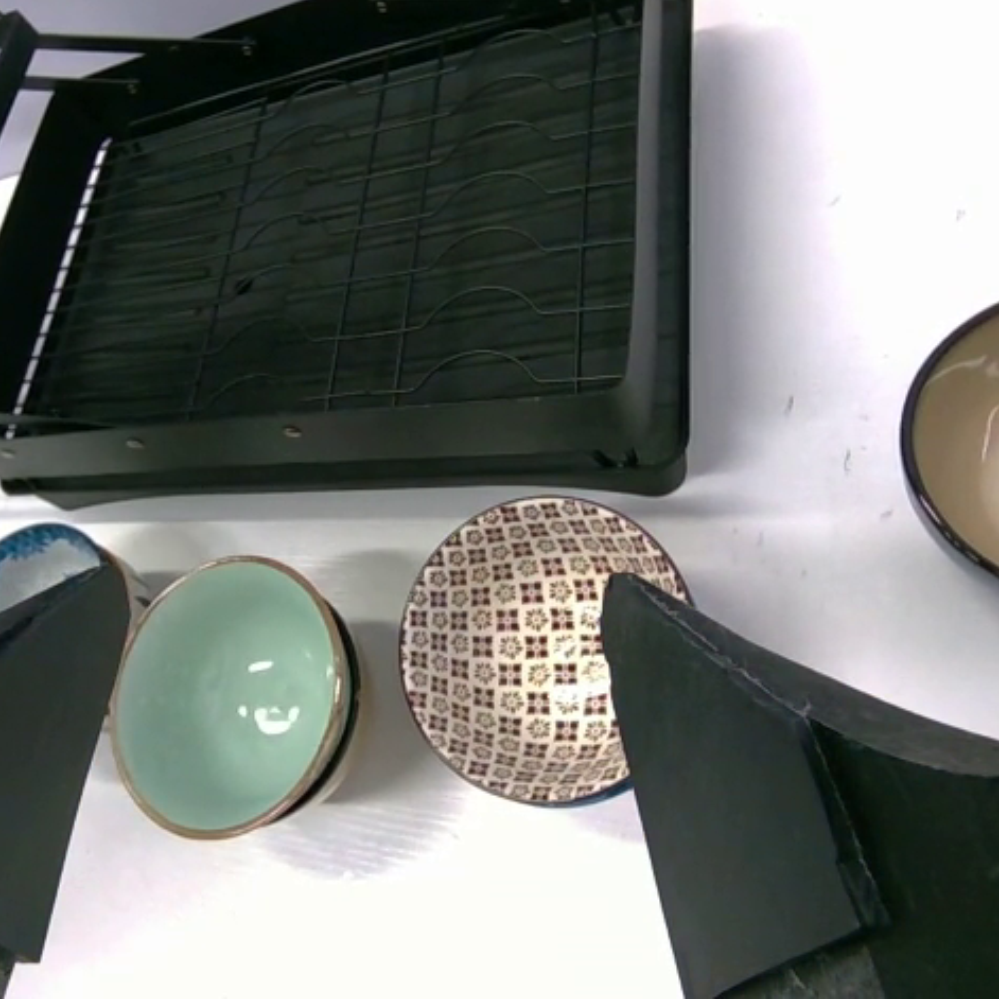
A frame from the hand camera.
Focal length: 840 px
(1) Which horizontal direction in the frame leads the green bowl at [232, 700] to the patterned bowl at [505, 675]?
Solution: right
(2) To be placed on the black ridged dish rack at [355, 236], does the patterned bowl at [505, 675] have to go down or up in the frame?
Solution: up
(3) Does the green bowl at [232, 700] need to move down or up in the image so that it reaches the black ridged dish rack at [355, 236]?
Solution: up
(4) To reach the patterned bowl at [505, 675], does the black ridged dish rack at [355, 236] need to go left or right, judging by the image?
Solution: right
